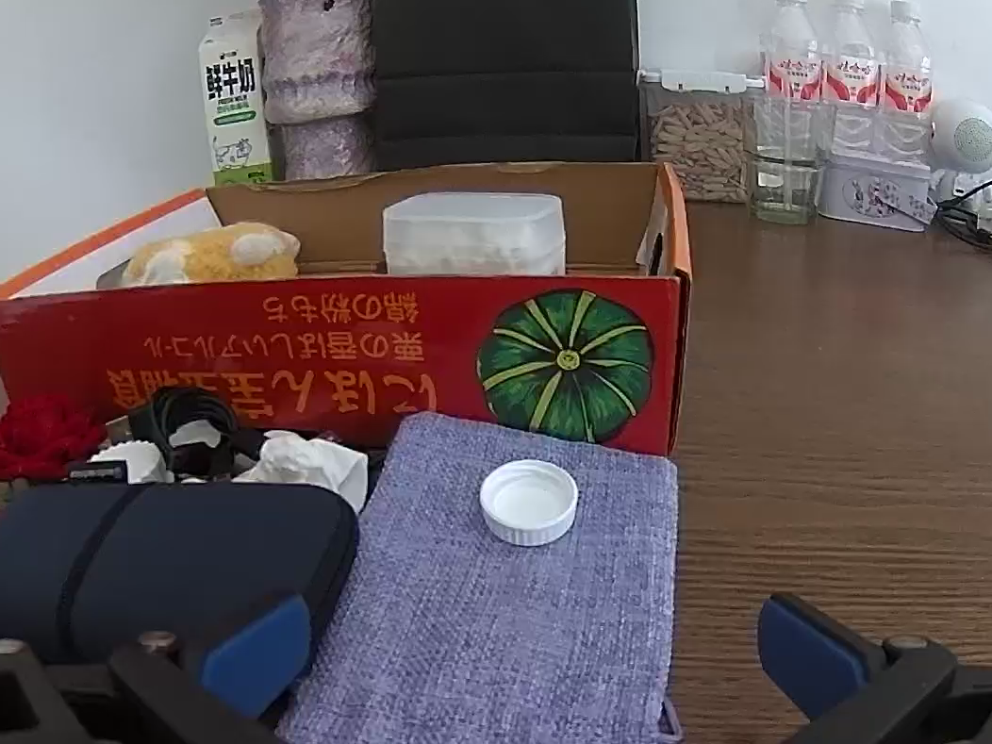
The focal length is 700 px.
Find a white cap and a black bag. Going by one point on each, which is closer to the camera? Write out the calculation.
White cap: at (527, 501), depth ≈ 21.5 cm
Black bag: at (506, 37), depth ≈ 57.6 cm
Comparison: 21.5 < 57.6
Answer: white cap
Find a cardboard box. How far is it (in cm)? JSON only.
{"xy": [344, 348], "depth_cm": 23.9}
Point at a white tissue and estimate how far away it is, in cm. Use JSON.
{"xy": [291, 458], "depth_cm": 21.1}
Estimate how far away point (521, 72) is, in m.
0.59
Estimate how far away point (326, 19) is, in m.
0.58
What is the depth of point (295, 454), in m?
0.21
